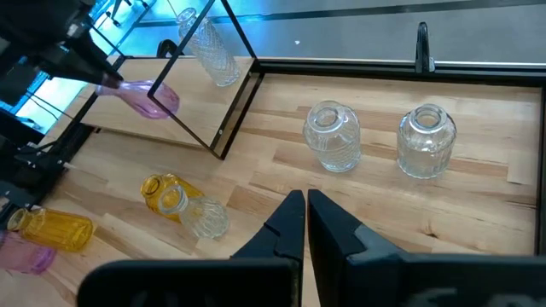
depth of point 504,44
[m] 1.340 m.
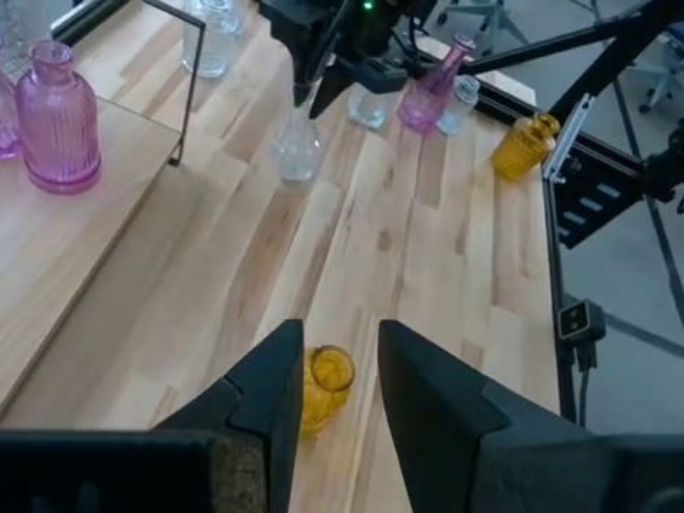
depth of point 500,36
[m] 3.237 m.
